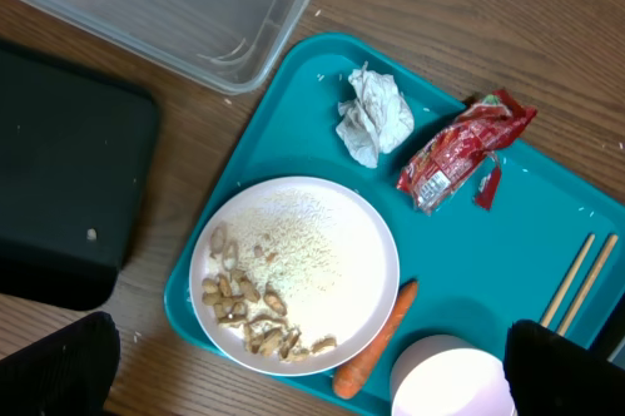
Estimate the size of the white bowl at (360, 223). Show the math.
Actual size ≈ 18.6 cm
Edge pixels: (189, 276), (398, 276)
Size in the image = 398 - 189 = 209 px
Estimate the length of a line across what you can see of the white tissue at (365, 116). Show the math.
Actual size ≈ 6.1 cm
Edge pixels: (342, 139), (397, 88)
Size in the image = √((397 - 342)² + (139 - 88)²) = 75 px
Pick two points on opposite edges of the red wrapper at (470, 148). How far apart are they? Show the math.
Actual size ≈ 11.9 cm
Edge pixels: (432, 211), (506, 93)
Size in the image = √((506 - 432)² + (211 - 93)²) = 139 px
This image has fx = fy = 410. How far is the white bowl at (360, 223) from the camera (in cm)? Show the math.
Depth = focal length × actual size / size in the image = 410 × 18.6 / 209 = 36.5 cm
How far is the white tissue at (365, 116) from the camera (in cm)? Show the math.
Depth = focal length × actual size / size in the image = 410 × 6.1 / 75 = 33.3 cm
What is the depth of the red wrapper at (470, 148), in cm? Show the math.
Depth = focal length × actual size / size in the image = 410 × 11.9 / 139 = 35.1 cm
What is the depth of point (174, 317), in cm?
35.9
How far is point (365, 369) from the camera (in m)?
0.379
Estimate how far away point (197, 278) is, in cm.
35.7
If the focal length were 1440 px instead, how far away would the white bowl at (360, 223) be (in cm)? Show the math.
Depth = focal length × actual size / size in the image = 1440 × 18.6 / 209 = 128.2 cm
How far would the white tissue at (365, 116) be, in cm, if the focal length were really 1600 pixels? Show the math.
Depth = focal length × actual size / size in the image = 1600 × 6.1 / 75 = 130.1 cm
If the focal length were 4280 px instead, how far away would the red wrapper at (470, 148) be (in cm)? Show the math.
Depth = focal length × actual size / size in the image = 4280 × 11.9 / 139 = 366.4 cm
